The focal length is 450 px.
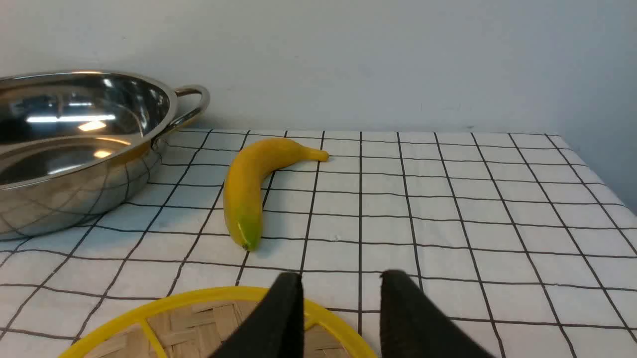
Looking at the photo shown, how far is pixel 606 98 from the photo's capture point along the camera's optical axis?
57.8cm

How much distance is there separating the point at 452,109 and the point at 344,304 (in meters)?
0.35

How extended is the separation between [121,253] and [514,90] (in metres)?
0.49

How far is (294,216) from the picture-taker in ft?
1.43

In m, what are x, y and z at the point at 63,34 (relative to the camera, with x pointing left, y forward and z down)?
(0.314, 0.539, -0.183)

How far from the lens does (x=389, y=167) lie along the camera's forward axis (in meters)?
0.52

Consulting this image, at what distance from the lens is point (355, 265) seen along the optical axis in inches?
14.86

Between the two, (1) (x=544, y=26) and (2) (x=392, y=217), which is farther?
(1) (x=544, y=26)

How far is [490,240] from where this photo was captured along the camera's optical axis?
0.41m

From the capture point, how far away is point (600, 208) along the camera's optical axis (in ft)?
1.51

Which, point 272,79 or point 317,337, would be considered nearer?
point 317,337

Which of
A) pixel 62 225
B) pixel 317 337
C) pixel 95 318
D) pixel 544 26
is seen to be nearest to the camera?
pixel 317 337

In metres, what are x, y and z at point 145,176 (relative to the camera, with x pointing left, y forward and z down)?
(0.184, 0.456, -0.011)

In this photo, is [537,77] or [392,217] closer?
[392,217]

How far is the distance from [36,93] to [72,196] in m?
0.22

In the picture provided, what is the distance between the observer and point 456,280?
366 mm

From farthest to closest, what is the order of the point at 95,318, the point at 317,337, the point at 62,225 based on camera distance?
the point at 62,225, the point at 95,318, the point at 317,337

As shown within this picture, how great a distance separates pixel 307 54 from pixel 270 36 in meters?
0.05

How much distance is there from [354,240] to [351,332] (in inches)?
4.51

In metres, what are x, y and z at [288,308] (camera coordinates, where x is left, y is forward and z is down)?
(0.008, 0.094, 0.025)

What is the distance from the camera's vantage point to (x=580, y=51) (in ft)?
1.79

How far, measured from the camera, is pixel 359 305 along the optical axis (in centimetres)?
34.1

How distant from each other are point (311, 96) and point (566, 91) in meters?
0.32
